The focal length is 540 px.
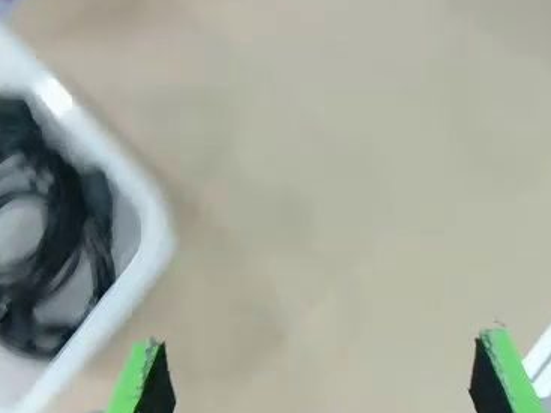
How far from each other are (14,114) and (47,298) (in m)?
0.159

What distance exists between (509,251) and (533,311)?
5.5 cm

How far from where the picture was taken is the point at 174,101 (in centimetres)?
47.1

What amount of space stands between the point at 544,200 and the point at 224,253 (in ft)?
0.896

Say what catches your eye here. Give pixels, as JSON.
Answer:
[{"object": "clear plastic bin", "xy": [152, 236]}]

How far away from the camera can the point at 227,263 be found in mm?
445

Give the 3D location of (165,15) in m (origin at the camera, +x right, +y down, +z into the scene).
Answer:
(-0.105, -0.179, 0.486)

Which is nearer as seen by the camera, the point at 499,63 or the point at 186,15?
the point at 499,63

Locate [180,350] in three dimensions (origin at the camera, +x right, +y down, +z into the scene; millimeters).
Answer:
(-80, 119, 439)

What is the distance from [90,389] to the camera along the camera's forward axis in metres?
0.442

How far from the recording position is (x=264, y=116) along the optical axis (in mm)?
459

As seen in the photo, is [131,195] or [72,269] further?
[72,269]

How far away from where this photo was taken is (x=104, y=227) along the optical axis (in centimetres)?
40.8

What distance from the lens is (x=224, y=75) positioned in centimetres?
46.9

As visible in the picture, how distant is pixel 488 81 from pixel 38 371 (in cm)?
46.7

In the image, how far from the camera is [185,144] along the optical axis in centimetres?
46.4

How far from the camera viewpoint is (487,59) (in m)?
0.445

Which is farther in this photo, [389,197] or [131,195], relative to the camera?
[389,197]
